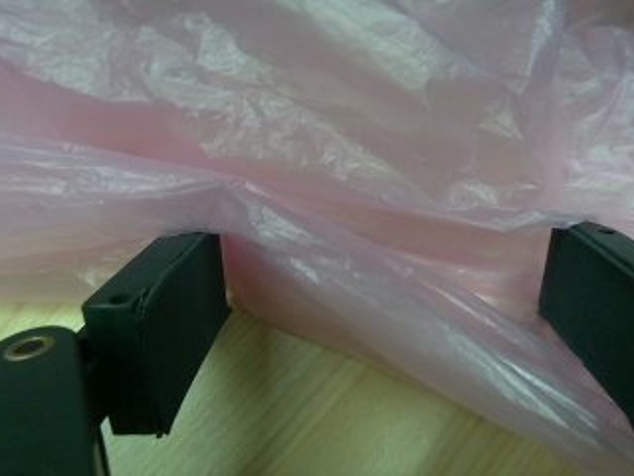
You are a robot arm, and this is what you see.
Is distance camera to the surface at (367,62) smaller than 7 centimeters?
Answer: No.
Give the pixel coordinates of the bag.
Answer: (325,127)
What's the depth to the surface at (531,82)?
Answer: 11 centimeters.
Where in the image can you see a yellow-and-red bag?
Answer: Not in view.
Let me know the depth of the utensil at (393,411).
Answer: Utensil not visible.
